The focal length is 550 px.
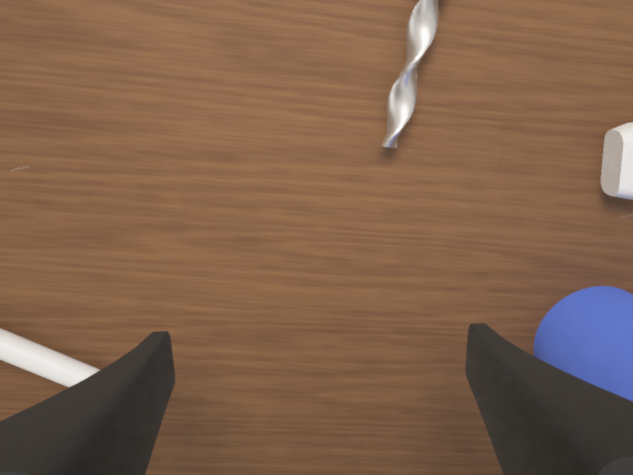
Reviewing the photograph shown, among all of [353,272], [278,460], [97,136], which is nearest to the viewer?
[97,136]

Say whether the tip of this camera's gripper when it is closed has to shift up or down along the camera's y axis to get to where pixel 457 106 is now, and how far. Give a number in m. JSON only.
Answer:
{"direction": "up", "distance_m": 0.077}

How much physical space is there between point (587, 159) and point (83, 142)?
169 mm

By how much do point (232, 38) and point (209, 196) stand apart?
51 mm

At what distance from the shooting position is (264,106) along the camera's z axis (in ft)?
0.579

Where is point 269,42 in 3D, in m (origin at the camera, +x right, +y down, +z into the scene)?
(-0.015, -0.061, 0.170)

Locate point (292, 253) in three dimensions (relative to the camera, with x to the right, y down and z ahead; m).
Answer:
(-0.009, 0.006, 0.194)

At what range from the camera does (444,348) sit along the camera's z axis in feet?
0.693

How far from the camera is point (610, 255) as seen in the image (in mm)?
202

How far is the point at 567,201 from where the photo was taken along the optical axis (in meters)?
0.194

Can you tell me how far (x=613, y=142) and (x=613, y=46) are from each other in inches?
1.20

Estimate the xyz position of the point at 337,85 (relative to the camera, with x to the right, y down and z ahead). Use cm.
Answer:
(0.7, -4.9, 17.6)

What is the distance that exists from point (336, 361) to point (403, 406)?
3.4 cm

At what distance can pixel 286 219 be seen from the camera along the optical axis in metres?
0.190

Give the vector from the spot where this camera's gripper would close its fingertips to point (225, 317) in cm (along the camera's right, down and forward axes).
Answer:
(-3.4, -0.5, 4.0)

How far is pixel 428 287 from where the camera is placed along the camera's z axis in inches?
7.95

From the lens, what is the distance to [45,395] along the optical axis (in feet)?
0.680

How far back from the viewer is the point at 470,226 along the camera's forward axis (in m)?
0.195

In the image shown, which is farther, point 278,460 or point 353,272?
point 278,460

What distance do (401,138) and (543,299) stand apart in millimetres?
84

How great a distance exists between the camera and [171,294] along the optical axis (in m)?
0.196

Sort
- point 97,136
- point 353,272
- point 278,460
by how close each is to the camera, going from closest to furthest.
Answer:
point 97,136
point 353,272
point 278,460

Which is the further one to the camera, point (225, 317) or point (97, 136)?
point (225, 317)

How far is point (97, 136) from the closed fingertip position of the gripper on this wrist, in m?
0.099

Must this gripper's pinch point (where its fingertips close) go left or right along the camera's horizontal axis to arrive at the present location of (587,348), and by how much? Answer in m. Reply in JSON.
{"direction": "right", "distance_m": 0.087}

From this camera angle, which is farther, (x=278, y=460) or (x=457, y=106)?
(x=278, y=460)

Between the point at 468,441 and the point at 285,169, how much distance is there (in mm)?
137
